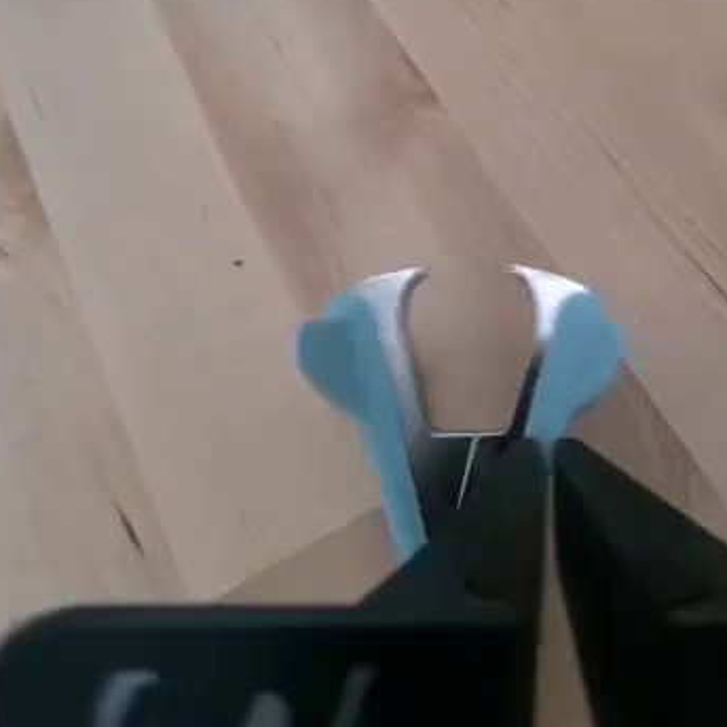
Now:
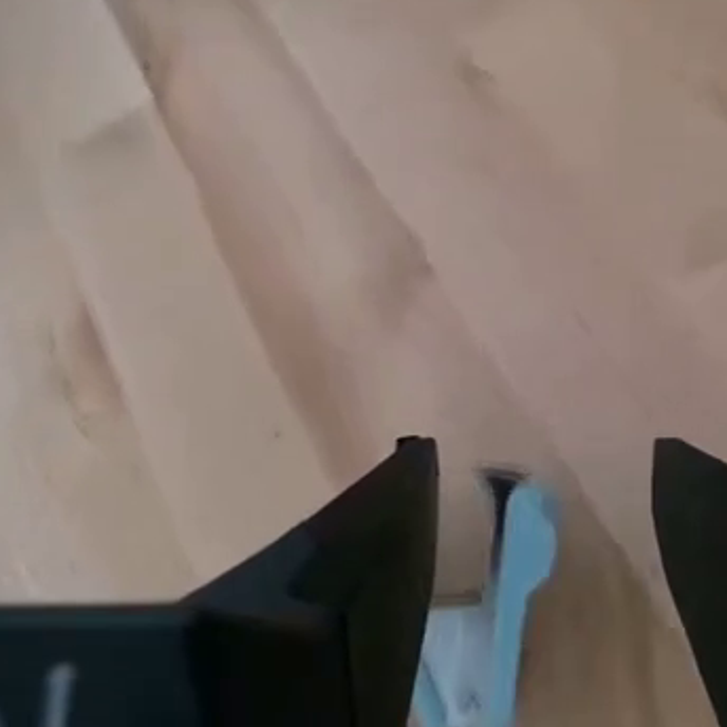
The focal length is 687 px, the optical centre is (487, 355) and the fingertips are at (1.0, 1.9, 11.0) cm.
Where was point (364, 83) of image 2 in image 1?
out of view
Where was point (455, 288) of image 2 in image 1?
[464, 120]
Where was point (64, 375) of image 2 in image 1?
out of view
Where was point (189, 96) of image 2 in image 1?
out of view
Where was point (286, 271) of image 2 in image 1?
[261, 96]
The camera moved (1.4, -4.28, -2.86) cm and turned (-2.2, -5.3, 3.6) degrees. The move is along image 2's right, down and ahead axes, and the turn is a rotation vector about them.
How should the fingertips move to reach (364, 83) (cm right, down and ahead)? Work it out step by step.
Same point in image 1: out of view, so can't triangulate
Depth by eye: about 21.6 cm
Right of the camera = (x - centre x) * depth / focal length = (364 - 487) * 21.6 / 687 = -3.9 cm
Down from the camera = (y - centre y) * depth / focal length = (83 - 355) * 21.6 / 687 = -8.6 cm
Offset = (right, down, depth) - fingertips = (-3.9, -8.6, 21.6) - (1.0, 1.9, 11.0) = (-4.9, -10.5, 10.6) cm
Between the fingers? no
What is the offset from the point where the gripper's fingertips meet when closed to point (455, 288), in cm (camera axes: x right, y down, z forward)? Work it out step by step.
Same point in image 1: (464, 120)
Lens distortion: small
Without the rotation = (464, 120) rotated by (2.2, 5.3, -3.6) degrees = (512, 90)
Disparity in y = 90 - 288 = -198 px
Pixels from centre = 90 - 355 = -265 px
Depth = (focal length * move down - pixels from centre * move ahead) / disparity = (687 * (-4.28) - (-265) * (-2.86)) / (-198) = (-2940.36 - 757.9) / (-198) = -3698.26 / (-198) = 18.7 cm
Right of the camera = (x - centre x) * depth / focal length = (455 - 487) * 18.7 / 687 = -0.9 cm
Down from the camera = (y - centre y) * depth / focal length = (288 - 355) * 18.7 / 687 = -1.8 cm
Offset = (right, down, depth) - fingertips = (-0.9, -1.8, 18.7) - (1.0, 1.9, 11.0) = (-1.9, -3.7, 7.7) cm
Between the fingers? no
